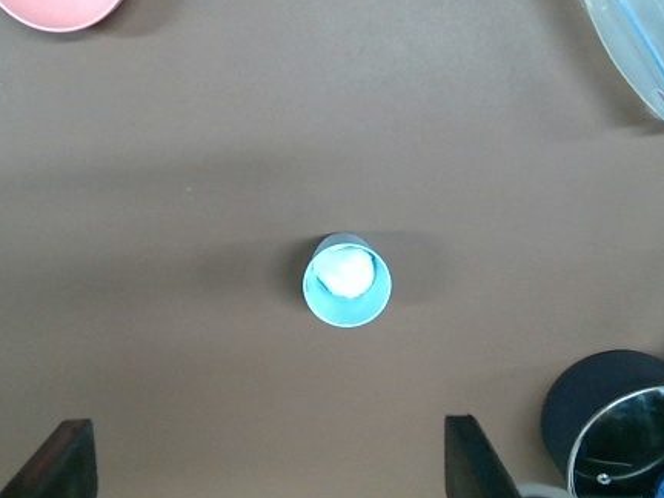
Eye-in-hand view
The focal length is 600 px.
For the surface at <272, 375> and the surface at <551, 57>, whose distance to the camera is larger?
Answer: the surface at <272, 375>
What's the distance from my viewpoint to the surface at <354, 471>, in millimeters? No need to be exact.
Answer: approximately 668 mm
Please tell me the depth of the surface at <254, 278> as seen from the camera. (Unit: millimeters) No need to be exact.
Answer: approximately 607 mm
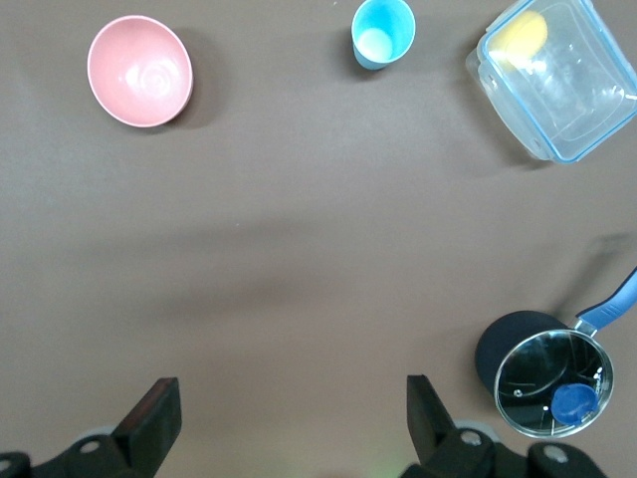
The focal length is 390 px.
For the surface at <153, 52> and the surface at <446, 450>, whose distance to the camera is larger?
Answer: the surface at <153, 52>
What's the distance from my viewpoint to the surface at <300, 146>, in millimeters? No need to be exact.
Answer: approximately 566 mm
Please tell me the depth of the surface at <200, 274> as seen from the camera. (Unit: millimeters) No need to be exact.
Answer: approximately 604 mm
